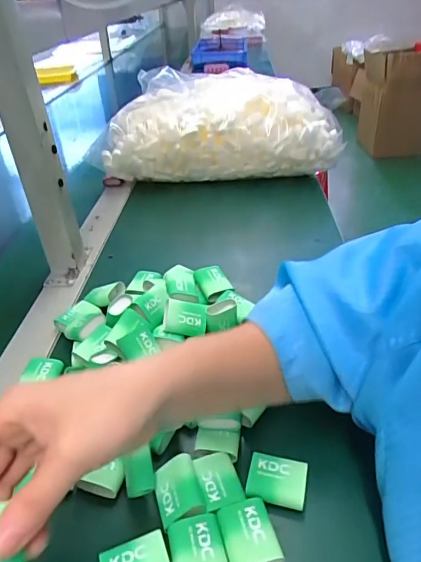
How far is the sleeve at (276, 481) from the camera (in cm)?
32.2
